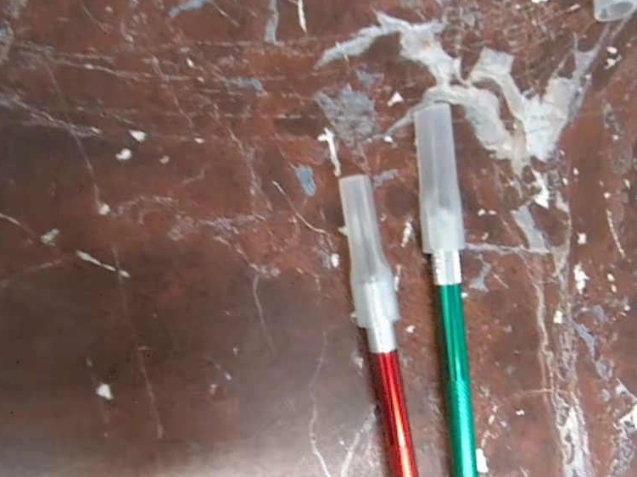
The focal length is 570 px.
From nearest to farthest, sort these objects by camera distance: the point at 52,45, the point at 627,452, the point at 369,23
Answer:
the point at 52,45 < the point at 369,23 < the point at 627,452

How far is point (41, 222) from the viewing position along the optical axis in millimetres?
147

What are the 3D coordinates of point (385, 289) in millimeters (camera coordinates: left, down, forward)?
(-19, 14, 161)

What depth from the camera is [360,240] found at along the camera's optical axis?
6.40 inches

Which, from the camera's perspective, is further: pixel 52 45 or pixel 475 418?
pixel 475 418

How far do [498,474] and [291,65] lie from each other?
136 millimetres

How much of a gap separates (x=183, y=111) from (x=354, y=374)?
8.5 cm

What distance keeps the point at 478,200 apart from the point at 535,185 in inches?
0.86

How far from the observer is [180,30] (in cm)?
15.9

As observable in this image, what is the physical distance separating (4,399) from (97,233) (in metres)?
0.046

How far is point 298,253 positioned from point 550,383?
96 mm

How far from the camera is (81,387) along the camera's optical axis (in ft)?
0.483

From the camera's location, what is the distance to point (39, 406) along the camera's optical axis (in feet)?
0.473

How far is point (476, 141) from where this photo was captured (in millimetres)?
184

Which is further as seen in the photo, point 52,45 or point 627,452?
point 627,452

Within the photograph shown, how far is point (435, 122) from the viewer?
166 millimetres

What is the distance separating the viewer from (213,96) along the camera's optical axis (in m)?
0.161

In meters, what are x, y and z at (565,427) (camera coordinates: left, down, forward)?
(-0.084, 0.061, 0.189)

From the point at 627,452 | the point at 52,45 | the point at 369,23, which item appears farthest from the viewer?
the point at 627,452

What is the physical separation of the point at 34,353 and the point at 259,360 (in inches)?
2.32

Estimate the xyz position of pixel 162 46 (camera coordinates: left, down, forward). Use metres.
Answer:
(0.042, -0.047, 0.157)

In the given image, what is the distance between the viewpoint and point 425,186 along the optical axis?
0.171 metres
